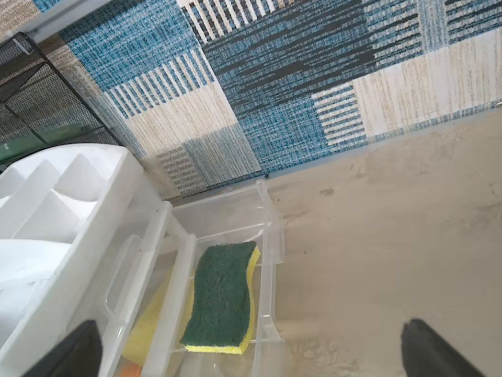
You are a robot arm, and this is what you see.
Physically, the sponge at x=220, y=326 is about 11.0 cm in length.
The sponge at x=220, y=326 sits 32.2 cm from the camera.
